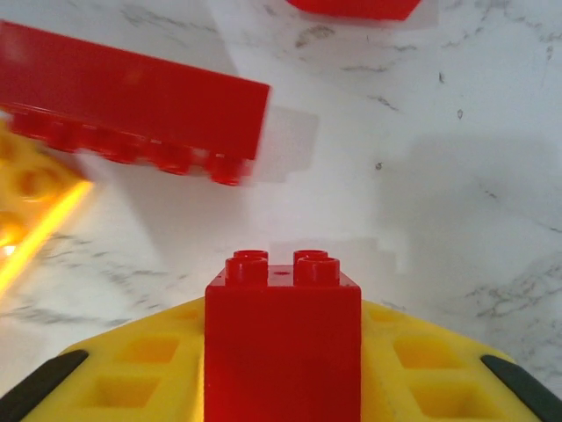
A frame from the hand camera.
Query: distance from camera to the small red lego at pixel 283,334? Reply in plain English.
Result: Maybe 6.9 cm.
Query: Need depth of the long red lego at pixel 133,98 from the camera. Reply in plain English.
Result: Depth: 7.9 cm.
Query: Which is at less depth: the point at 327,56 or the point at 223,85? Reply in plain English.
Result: The point at 223,85, I think.
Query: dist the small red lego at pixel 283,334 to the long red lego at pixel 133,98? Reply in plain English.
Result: That's roughly 6.2 cm.
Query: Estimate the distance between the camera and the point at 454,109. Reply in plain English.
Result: The point at 454,109 sits about 12.3 cm away.
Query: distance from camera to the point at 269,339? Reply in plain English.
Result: Maybe 6.9 cm.
